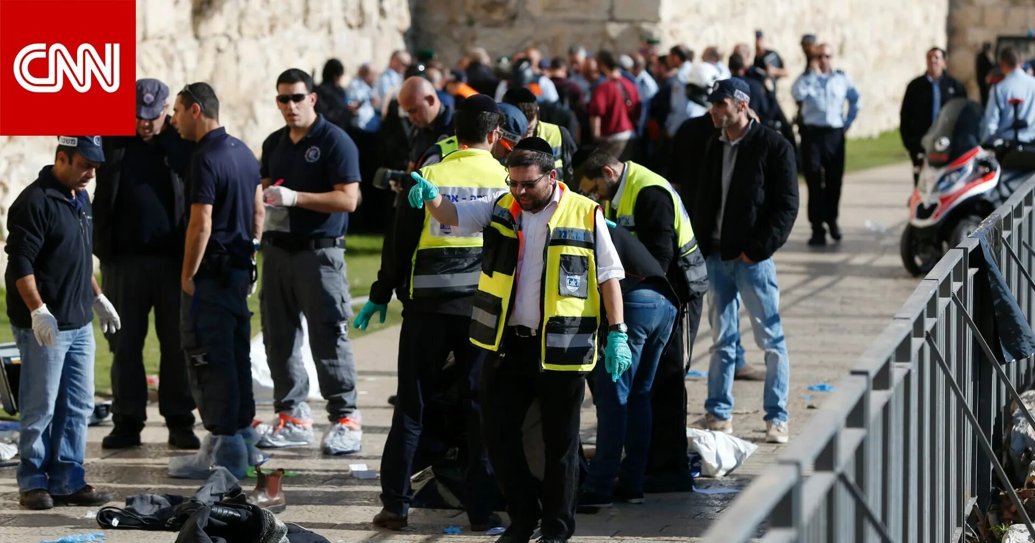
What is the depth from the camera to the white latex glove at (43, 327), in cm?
1325.8
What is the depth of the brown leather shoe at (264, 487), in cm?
1368.7
